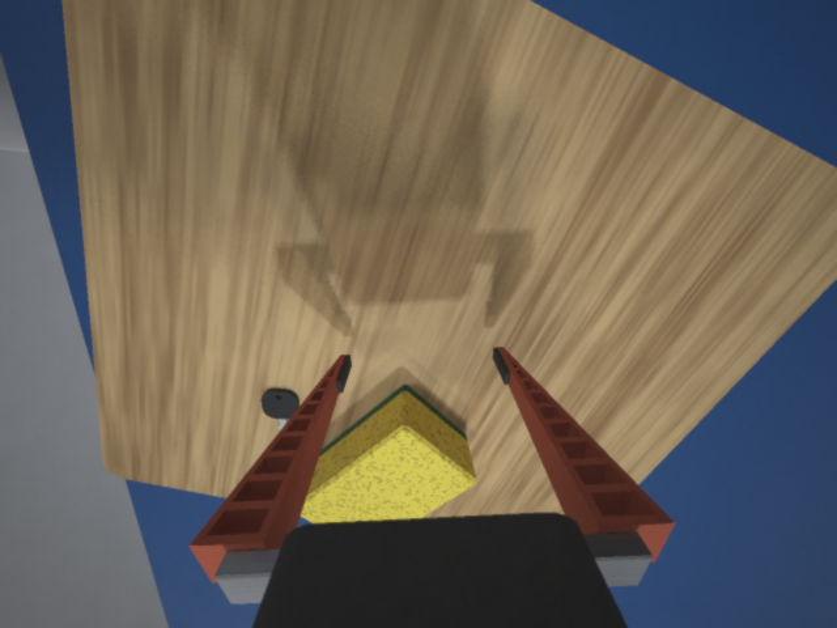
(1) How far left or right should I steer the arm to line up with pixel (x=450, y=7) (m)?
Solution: Right by 0.012 m
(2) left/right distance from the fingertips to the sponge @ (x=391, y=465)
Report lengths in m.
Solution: Left by 0.019 m
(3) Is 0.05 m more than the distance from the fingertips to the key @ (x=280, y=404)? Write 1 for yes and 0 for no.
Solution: 0
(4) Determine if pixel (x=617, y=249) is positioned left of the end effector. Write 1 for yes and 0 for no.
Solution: 0
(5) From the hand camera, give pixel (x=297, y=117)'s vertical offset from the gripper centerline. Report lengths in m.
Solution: Up by 0.119 m
